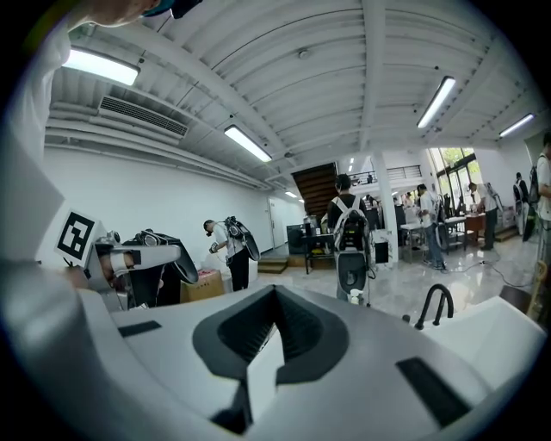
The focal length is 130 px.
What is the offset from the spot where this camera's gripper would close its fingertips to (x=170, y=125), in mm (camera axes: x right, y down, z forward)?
(-1469, -1372, 1132)

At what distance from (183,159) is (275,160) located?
2179mm

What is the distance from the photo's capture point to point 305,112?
1720 millimetres

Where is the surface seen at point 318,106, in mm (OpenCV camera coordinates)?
(642, -1793, 1591)

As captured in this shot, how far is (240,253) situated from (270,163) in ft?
8.496

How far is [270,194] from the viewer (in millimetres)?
5275

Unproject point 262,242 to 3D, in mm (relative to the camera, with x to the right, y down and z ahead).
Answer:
(-515, 747, 4425)

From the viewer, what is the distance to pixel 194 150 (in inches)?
86.74

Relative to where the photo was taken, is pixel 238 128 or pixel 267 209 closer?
pixel 238 128

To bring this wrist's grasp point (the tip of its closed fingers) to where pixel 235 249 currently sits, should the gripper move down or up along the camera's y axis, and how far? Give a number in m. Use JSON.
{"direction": "down", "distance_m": 0.386}

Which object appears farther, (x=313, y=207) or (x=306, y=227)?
(x=313, y=207)

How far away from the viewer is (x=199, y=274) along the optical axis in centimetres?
162.5

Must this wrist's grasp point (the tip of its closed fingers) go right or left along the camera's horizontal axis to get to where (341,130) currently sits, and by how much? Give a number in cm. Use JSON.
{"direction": "right", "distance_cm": 131.6}

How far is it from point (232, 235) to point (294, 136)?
88.13 inches

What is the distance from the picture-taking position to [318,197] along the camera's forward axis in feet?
14.829

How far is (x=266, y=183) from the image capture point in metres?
4.284

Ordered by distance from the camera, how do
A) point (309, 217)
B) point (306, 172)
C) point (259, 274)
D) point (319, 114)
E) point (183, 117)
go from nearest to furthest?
point (183, 117), point (319, 114), point (259, 274), point (306, 172), point (309, 217)

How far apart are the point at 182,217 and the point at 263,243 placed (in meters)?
2.817

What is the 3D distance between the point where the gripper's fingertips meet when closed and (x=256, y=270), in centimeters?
303.4

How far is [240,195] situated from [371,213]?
3573 millimetres

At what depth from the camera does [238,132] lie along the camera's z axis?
159.0 cm

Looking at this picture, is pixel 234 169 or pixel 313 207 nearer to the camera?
pixel 234 169

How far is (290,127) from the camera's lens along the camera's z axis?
6.858ft

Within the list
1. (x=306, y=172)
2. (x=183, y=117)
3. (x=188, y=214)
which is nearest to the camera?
(x=183, y=117)

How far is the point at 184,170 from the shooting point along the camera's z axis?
7.230 feet

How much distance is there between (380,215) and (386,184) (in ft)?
2.795

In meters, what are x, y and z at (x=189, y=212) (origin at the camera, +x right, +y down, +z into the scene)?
(-1.719, -0.169, 2.278)
